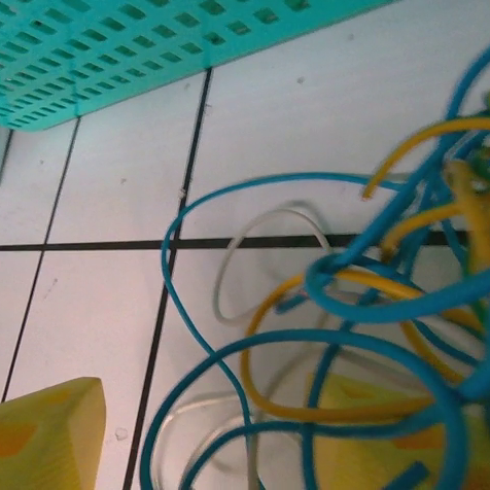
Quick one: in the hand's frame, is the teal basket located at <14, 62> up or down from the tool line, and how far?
Shift 2.6 in up.
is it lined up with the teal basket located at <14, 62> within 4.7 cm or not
no
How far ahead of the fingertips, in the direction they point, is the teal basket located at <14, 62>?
About 4.4 in, forward only.
